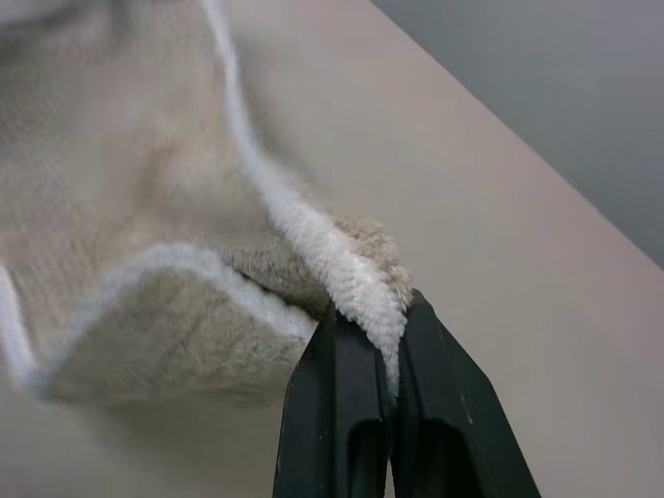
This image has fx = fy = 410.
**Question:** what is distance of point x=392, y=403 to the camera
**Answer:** It's 65 mm away.

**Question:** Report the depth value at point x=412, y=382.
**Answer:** Roughly 64 mm.

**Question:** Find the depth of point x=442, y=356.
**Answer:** Maybe 67 mm.

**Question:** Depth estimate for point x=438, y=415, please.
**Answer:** I'd estimate 59 mm.

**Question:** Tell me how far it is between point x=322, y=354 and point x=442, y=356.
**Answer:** Somewhere around 20 mm.

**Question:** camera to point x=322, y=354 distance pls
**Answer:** That's 68 mm.

